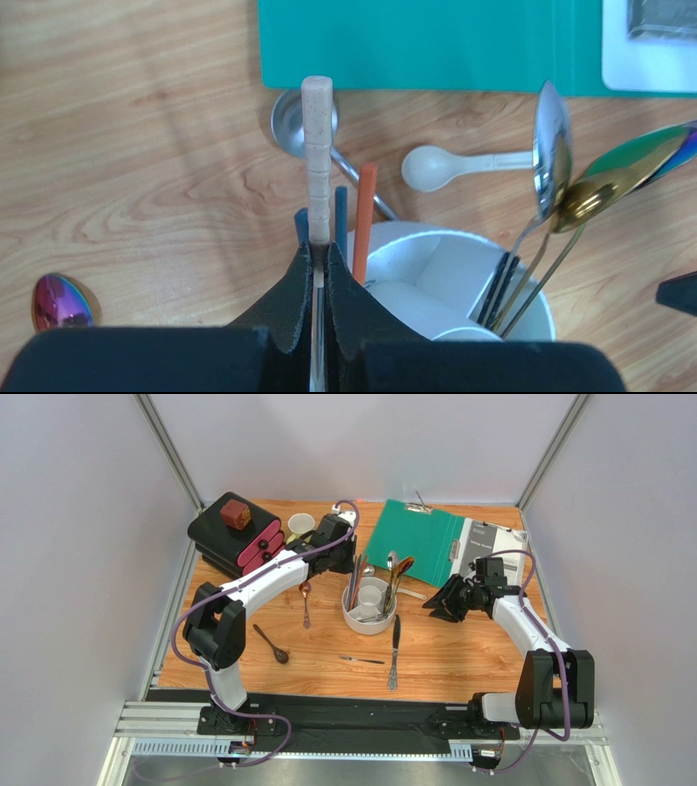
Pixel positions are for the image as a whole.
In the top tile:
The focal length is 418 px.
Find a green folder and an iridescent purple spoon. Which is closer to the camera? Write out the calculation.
Green folder: pixel (425, 24), depth ~ 30.7 cm
Iridescent purple spoon: pixel (60, 301), depth ~ 26.6 cm
Comparison: 26.6 < 30.7
Closer: iridescent purple spoon
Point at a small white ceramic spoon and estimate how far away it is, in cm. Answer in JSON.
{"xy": [446, 166], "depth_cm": 31.4}
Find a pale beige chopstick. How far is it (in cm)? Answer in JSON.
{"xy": [317, 149], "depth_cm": 11.5}
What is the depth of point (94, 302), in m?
0.277
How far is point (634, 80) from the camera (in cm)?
35.1
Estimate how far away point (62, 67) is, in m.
0.266
